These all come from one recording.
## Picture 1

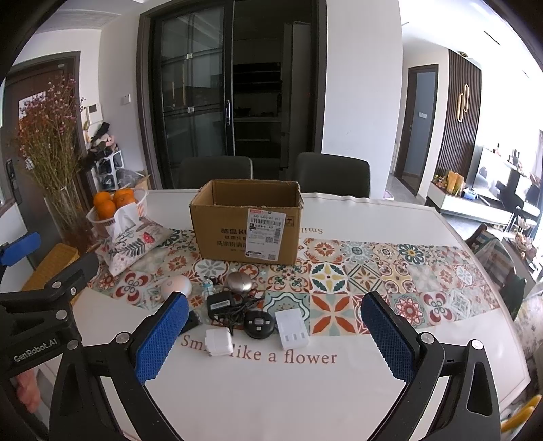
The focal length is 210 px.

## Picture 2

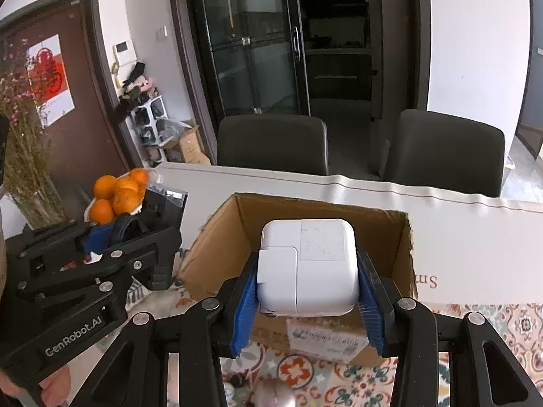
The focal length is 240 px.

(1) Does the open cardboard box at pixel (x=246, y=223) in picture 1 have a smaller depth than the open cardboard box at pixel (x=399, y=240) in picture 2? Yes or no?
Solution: no
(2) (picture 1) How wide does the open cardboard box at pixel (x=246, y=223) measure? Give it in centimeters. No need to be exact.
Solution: around 24 cm
